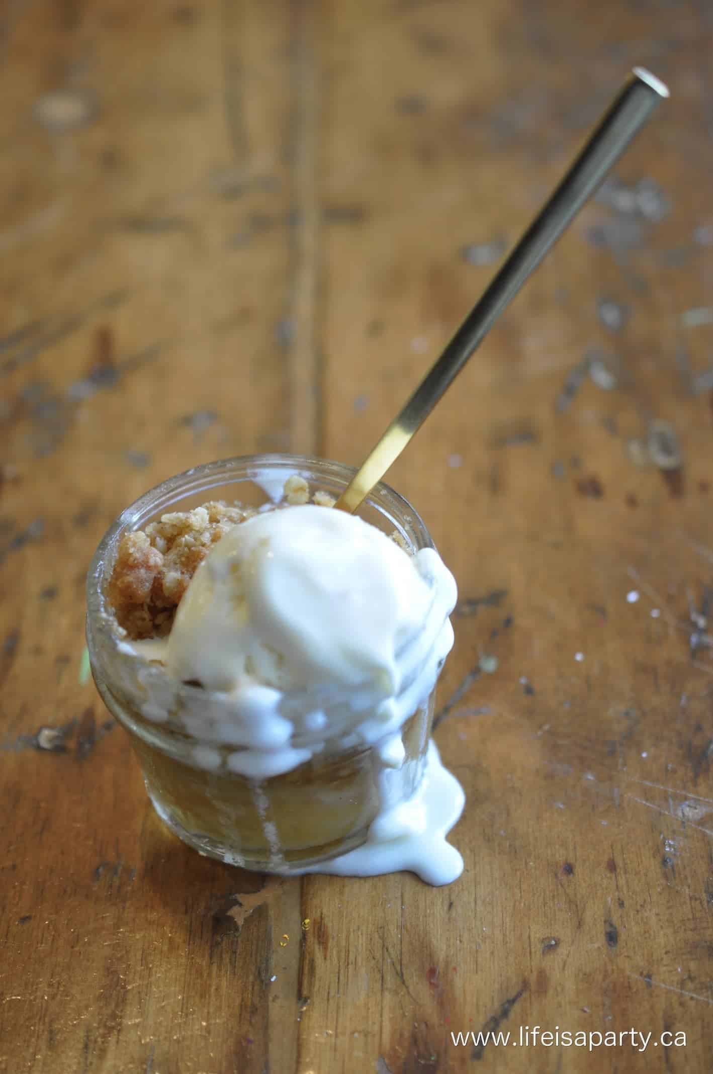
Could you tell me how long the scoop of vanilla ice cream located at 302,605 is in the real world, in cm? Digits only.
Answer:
5.4
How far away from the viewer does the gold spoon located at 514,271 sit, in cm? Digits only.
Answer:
30.5
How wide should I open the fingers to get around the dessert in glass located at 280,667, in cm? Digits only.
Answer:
7.0
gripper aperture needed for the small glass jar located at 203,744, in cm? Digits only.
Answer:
6.6
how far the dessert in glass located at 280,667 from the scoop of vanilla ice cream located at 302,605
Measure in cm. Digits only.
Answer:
1.3
